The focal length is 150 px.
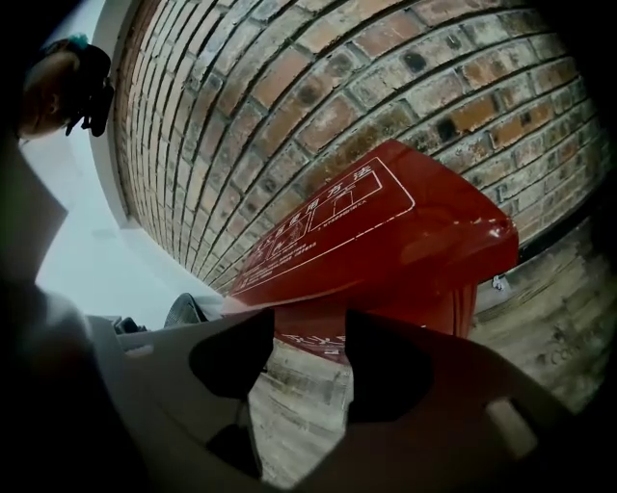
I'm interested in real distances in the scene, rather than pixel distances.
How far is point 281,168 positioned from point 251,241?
27.5cm

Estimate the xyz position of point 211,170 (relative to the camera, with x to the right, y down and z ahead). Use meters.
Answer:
(-0.254, -0.181, 0.313)

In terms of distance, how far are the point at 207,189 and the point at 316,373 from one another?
82.9 cm

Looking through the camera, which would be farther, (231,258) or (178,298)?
(178,298)

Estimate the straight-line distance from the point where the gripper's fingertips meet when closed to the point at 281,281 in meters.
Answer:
0.030

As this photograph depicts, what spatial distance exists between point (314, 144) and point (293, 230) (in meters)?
0.173

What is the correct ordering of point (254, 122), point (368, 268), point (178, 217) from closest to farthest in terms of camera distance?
point (368, 268), point (254, 122), point (178, 217)

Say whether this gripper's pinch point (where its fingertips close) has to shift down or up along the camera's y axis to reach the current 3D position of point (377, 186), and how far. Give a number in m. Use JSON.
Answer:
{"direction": "up", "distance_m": 0.100}

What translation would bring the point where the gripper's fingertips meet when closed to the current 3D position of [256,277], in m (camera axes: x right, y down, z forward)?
(-0.054, -0.010, 0.053)

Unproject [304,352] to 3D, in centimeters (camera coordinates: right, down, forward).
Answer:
(-2.8, 58.8, 64.6)

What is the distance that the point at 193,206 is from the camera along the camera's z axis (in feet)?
1.392

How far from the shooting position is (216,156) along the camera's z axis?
28.3 cm

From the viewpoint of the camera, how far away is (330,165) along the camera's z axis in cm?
24.7

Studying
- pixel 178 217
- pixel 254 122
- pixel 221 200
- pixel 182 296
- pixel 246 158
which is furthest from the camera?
pixel 182 296

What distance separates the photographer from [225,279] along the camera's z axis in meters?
0.786

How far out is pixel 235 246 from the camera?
0.506 m

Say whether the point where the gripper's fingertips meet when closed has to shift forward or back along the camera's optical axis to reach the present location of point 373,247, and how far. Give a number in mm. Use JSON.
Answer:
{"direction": "back", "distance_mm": 21}

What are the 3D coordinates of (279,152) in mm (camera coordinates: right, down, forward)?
(-59, -170, 252)

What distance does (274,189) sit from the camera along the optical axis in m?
0.310

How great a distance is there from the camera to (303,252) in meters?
0.126

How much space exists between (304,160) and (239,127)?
0.151 m

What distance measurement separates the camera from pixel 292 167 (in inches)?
10.50

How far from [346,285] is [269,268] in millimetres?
95

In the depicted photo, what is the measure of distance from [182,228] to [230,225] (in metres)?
0.355

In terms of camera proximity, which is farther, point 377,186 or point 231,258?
point 231,258

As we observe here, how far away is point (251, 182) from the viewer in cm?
31.2

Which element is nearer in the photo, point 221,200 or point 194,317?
point 221,200
